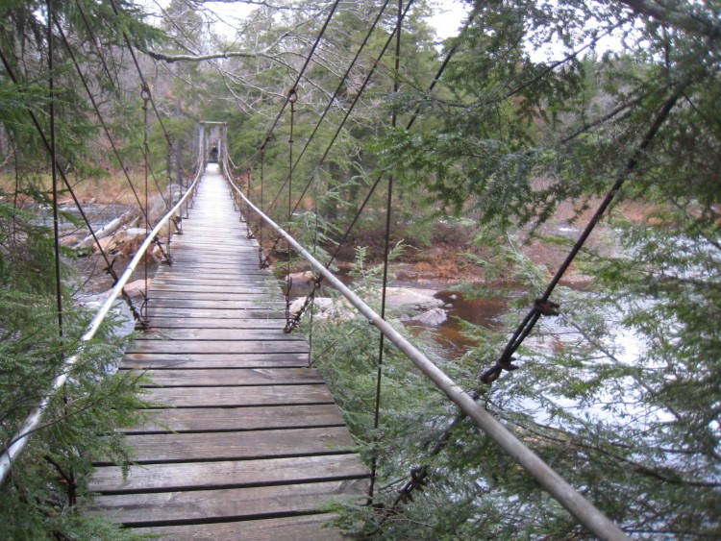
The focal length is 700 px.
Straight-line distance, the suspension cable at (538,304) to pixel (706,448): 0.78m.
Looking at pixel (666,156) and pixel (21,381), what sits nearer the lens is pixel (666,156).
In terms of distance to the camera, between pixel (12,420) and pixel (706,448) the larger belongs to pixel (12,420).
The estimated depth of the suspension cable at (538,304) from the camera is 2.69m.
